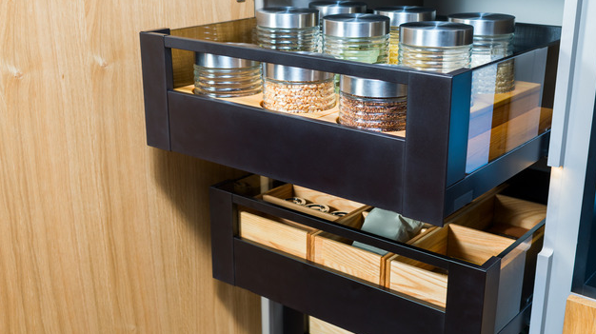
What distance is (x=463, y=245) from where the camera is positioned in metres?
1.10

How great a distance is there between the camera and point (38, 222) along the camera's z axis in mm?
1023

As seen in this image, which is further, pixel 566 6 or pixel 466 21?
pixel 466 21

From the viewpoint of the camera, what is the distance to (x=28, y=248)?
1018mm

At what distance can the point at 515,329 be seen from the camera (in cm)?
102

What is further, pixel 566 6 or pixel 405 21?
pixel 405 21

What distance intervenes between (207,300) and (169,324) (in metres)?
0.10

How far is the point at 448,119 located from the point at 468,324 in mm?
324

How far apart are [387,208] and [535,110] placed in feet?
0.91

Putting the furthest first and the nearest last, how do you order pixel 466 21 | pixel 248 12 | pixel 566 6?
pixel 248 12 → pixel 466 21 → pixel 566 6

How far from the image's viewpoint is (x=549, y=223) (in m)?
0.94

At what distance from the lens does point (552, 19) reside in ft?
4.66

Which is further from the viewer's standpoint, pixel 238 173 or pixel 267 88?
pixel 238 173

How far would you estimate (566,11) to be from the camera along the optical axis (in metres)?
0.84

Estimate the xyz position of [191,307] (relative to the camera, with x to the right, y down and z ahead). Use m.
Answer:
(-0.21, 0.28, 1.33)

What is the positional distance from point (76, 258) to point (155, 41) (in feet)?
1.24

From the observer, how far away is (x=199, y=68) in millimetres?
1046

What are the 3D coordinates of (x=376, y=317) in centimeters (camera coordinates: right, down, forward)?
(12, 23, 102)

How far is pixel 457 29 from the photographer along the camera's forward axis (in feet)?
2.95

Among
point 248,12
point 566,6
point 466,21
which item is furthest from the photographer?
point 248,12

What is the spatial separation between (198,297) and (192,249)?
0.35ft

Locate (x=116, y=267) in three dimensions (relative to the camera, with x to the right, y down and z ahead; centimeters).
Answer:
(-32, 18, 116)

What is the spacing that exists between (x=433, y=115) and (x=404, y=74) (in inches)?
2.4
